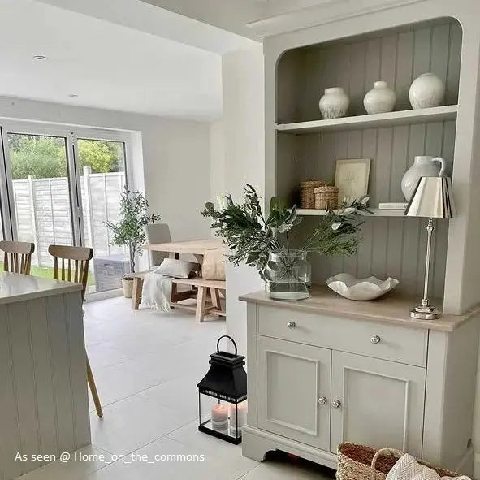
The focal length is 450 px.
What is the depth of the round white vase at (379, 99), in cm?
195.2
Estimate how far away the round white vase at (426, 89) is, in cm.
182.3
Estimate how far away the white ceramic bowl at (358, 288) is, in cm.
203.7
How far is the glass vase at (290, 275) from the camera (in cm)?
210.2
